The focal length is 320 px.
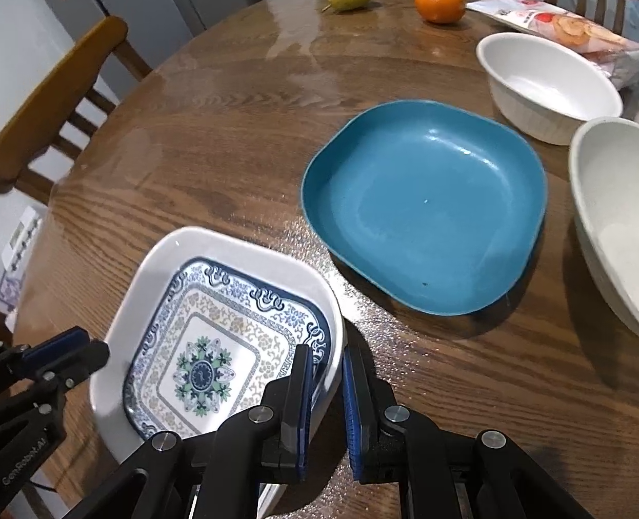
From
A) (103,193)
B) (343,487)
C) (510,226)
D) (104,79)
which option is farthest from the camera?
(104,79)

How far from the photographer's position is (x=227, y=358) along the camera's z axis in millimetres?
148

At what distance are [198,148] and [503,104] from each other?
25.3cm

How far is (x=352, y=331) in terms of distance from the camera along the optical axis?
0.522 ft

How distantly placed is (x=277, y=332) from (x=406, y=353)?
64mm

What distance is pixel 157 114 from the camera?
0.32 meters

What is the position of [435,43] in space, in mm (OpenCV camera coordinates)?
(120, -228, 260)

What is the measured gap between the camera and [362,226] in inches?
7.08

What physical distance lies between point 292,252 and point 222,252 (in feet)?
0.14

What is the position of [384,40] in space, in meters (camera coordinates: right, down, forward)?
(0.069, -0.240, 0.279)

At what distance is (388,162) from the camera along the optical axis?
7.64 inches

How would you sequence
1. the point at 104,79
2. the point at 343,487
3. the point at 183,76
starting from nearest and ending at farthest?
1. the point at 343,487
2. the point at 183,76
3. the point at 104,79

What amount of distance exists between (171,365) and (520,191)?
224 mm

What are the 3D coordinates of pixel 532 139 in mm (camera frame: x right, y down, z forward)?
(157, -91, 183)

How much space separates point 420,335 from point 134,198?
26.7 cm

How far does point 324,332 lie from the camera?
0.13m

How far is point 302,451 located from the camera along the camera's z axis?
69mm

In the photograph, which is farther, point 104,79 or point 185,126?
point 104,79

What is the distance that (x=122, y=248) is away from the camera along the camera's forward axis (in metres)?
0.23

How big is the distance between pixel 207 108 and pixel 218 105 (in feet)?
0.04

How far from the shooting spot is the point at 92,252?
0.24m

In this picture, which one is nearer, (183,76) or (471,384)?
(471,384)

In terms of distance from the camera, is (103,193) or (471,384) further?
(103,193)
